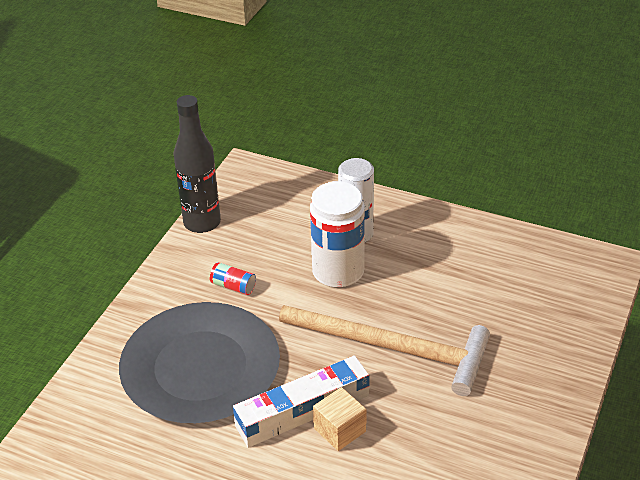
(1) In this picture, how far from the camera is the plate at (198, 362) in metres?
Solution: Somewhere near 1.56 m.
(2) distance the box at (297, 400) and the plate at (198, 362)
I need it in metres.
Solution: That's roughly 0.18 m.
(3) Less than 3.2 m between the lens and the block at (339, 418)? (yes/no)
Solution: yes
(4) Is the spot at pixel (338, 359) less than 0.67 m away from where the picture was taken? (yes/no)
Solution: no
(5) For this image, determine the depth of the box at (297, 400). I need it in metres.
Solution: I'd say 1.45 m.
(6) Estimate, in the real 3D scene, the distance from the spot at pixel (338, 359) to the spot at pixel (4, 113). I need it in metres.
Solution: Looks like 1.92 m.
